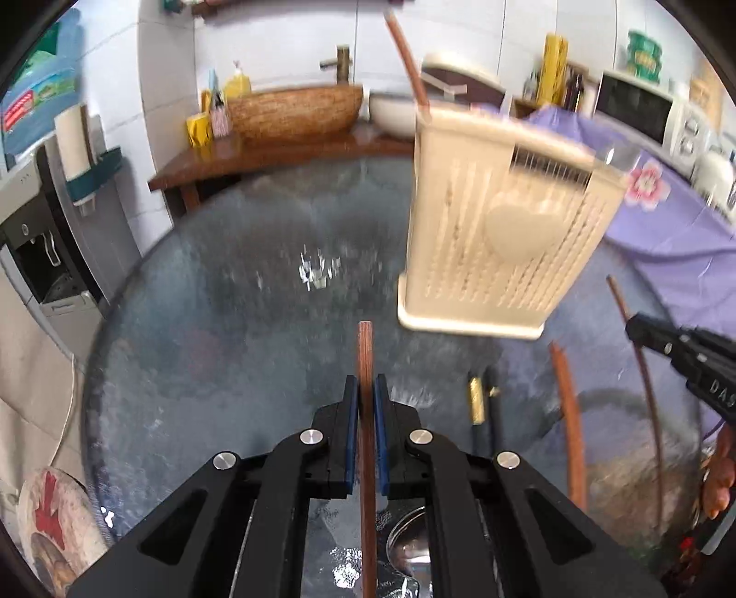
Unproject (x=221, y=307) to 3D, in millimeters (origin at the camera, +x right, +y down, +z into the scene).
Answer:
(-133, -3, 234)

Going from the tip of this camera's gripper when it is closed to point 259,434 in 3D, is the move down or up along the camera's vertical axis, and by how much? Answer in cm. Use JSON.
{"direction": "down", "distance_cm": 4.6}

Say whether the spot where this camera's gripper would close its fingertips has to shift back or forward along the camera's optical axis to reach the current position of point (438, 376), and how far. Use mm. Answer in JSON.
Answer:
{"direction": "forward", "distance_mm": 66}

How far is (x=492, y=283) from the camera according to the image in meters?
0.18

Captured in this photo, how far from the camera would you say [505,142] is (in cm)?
11.1

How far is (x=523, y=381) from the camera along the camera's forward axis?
193 mm

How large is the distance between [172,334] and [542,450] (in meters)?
0.31

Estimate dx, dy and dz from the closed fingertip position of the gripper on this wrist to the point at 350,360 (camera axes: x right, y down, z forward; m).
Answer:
(-0.012, 0.002, 0.073)

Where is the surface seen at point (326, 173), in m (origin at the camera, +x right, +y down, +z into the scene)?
(-0.073, -0.242, 0.458)

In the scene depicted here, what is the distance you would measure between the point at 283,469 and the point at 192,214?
16.78 inches

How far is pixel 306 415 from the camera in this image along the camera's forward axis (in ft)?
0.57

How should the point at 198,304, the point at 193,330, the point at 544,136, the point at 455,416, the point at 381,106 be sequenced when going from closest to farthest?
1. the point at 544,136
2. the point at 455,416
3. the point at 193,330
4. the point at 198,304
5. the point at 381,106

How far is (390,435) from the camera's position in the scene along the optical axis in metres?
0.08

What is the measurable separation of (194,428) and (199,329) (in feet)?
0.30

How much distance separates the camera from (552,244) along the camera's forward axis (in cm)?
15.2

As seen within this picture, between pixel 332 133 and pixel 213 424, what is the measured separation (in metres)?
0.72

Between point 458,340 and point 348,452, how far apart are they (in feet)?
0.54

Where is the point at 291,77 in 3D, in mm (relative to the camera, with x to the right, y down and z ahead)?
(-273, -840, 735)

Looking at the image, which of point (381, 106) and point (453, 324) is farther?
point (381, 106)

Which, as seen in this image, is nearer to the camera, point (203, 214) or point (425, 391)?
point (425, 391)

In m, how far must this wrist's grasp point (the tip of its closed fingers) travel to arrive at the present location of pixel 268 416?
0.08

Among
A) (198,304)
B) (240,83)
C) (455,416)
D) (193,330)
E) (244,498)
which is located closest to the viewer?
(244,498)

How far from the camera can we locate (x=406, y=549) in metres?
0.10

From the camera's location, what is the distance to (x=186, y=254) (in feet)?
0.95

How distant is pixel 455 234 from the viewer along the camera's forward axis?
15.9 cm

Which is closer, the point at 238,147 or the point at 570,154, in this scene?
the point at 570,154

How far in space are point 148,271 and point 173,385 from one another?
0.18 metres
